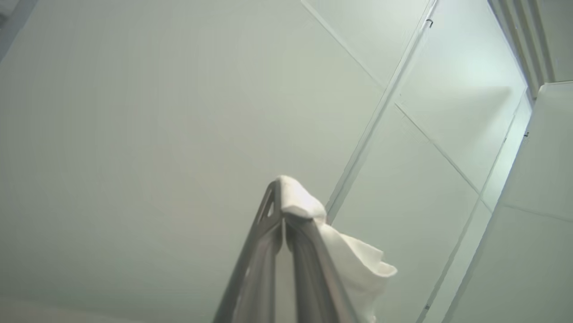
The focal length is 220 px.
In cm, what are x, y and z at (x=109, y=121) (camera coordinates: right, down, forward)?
(-42.7, -12.3, 52.4)

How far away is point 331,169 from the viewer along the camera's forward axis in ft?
2.522

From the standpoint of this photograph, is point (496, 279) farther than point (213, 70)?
Yes

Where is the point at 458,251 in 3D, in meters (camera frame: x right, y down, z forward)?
(0.913, 0.420, 1.133)

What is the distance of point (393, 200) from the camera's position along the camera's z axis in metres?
0.894

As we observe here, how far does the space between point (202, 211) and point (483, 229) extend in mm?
1388

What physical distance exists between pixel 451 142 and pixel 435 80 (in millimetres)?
290

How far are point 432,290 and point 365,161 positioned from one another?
0.849 m

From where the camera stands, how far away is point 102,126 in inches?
20.46

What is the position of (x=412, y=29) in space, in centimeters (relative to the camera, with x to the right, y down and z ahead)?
(45.5, -51.3, 77.2)

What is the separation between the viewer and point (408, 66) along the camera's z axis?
31.13 inches

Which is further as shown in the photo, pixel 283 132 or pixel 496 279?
pixel 496 279

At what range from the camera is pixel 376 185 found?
2.765 ft

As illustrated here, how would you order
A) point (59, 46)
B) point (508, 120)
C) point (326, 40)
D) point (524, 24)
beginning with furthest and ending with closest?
point (508, 120), point (524, 24), point (326, 40), point (59, 46)

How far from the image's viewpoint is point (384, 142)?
0.820 meters

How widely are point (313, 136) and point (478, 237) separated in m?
1.108

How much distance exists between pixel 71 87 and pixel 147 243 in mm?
424

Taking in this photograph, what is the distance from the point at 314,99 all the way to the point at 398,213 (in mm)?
596

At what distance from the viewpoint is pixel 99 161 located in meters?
0.528

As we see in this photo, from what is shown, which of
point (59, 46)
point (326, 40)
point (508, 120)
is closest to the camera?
point (59, 46)

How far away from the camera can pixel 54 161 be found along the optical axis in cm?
49.0

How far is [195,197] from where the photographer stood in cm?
63.8

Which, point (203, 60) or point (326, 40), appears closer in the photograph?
point (203, 60)
